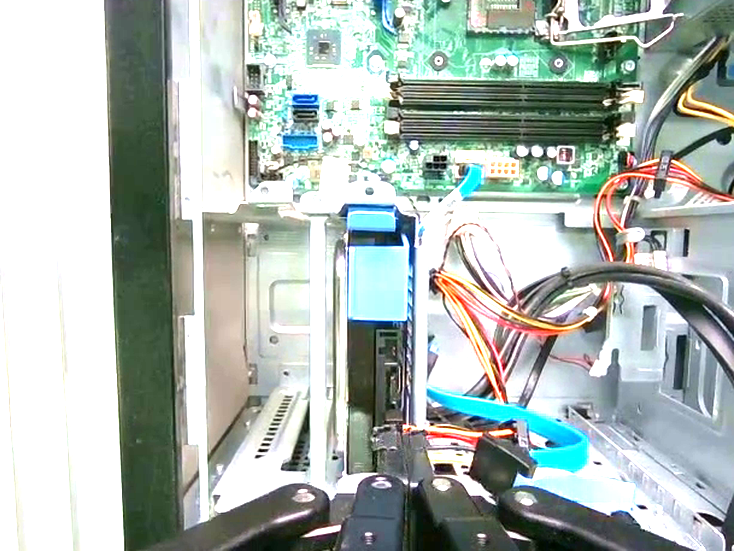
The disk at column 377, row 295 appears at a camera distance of 17 centimeters.
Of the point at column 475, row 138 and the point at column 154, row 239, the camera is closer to the point at column 154, row 239.
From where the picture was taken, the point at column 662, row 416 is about 28 centimeters away.
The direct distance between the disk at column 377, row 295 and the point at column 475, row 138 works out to 17 centimeters.
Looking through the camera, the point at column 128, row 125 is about 15 centimeters away.
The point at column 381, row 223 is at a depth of 16 centimeters.
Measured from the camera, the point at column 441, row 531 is 9 centimeters away.
